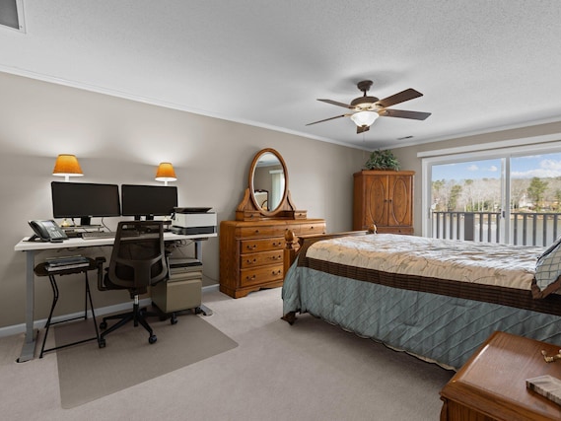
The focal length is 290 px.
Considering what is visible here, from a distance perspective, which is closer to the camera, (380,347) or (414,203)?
(380,347)

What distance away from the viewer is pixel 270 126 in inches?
180

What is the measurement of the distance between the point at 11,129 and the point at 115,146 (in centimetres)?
87

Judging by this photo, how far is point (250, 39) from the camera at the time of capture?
2.20 m

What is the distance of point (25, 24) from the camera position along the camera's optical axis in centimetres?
197

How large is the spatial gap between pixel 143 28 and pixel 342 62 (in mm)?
1588

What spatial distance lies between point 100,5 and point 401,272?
106 inches

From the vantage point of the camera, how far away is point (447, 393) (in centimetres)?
97

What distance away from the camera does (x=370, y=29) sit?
209 cm

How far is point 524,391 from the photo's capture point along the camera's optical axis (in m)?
0.94

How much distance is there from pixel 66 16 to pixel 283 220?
10.8 ft

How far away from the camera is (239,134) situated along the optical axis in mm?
4238

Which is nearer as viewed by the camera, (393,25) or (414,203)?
(393,25)

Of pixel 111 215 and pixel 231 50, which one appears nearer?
pixel 231 50

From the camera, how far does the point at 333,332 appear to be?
271 centimetres

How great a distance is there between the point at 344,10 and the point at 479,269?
183cm

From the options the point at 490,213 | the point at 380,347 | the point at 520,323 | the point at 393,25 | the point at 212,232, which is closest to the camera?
the point at 520,323

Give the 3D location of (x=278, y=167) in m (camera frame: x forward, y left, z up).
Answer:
(4.67, 0.04, 0.69)

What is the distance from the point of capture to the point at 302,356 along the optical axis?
7.47ft

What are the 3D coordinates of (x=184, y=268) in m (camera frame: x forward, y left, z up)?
(3.02, 1.00, -0.61)

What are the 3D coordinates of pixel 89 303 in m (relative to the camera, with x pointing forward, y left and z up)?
(3.01, 2.02, -0.98)

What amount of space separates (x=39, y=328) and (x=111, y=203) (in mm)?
1334

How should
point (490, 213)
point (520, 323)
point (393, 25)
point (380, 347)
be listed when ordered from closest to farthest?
point (520, 323) < point (393, 25) < point (380, 347) < point (490, 213)
